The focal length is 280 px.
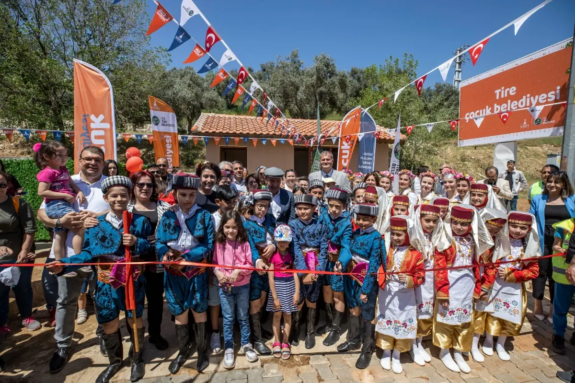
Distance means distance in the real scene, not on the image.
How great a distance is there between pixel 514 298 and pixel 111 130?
5.96 m

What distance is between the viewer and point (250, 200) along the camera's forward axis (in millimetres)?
3297

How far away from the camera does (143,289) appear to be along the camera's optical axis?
9.27 ft

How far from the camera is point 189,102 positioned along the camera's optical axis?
73.4 ft

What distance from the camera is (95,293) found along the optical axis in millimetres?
2615

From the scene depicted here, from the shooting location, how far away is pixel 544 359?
3010 mm

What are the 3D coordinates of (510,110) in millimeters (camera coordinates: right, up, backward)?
(5080, 1833, -6348)

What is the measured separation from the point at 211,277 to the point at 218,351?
2.68 ft

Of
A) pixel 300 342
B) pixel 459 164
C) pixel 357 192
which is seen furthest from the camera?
pixel 459 164

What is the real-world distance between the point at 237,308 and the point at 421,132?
17582 millimetres

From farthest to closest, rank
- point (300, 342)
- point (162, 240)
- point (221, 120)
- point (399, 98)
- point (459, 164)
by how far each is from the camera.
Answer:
point (459, 164)
point (399, 98)
point (221, 120)
point (300, 342)
point (162, 240)

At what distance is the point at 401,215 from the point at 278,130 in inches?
427

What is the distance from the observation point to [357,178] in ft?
18.5

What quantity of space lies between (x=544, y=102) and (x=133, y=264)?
308 inches

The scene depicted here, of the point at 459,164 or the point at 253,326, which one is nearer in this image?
the point at 253,326

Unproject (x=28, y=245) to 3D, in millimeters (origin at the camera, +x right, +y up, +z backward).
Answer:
(-2971, -614, -3191)

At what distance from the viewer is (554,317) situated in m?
3.19

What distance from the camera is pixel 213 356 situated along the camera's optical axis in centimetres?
300

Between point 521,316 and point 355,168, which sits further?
point 355,168

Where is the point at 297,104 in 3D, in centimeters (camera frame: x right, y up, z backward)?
(83, 741, -2369)

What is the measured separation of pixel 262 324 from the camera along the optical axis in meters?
3.62

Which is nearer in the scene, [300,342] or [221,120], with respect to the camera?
[300,342]

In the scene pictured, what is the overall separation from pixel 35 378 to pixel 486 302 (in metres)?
4.63
